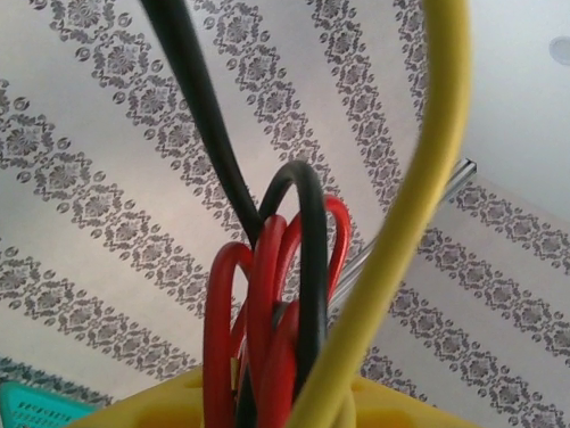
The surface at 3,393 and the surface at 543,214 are 944 mm apart.
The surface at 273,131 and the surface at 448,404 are 549 mm apart.
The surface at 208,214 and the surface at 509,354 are 567 mm apart.
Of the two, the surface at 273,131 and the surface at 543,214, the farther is the surface at 543,214.
